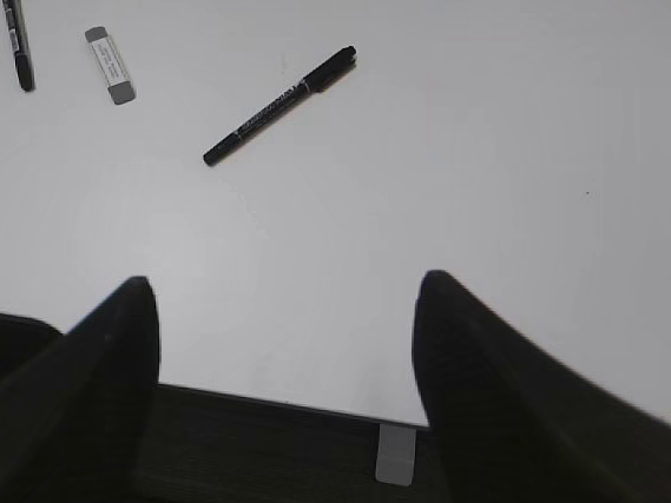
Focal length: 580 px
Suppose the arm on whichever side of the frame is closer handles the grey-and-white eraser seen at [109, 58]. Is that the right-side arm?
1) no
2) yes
1
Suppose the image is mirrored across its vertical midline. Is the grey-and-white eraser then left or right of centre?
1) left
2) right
2
